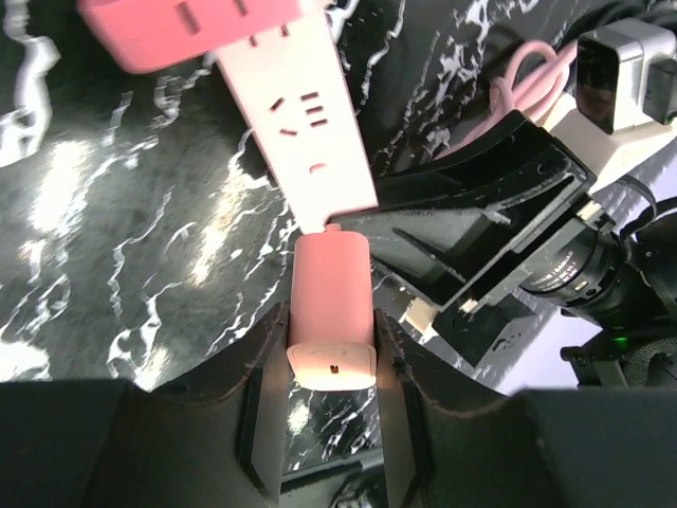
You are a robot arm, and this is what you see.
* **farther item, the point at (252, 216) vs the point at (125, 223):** point at (252, 216)
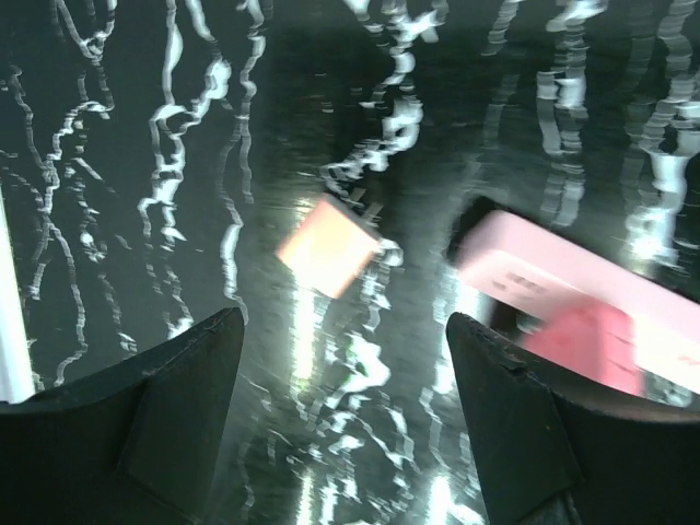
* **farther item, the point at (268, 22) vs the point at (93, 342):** point at (93, 342)
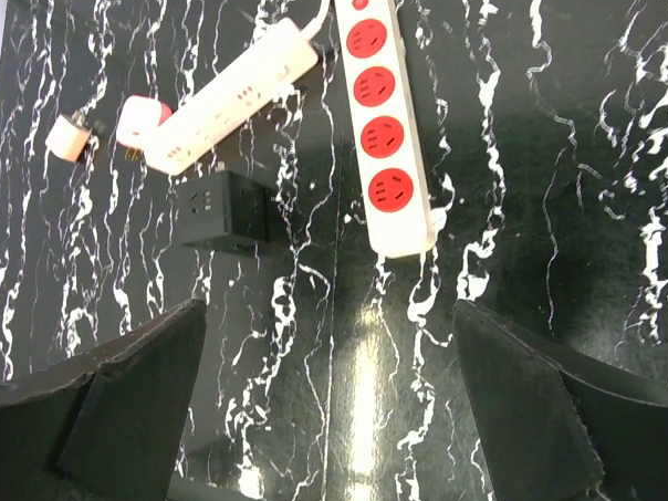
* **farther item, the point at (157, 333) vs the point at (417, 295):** point at (417, 295)
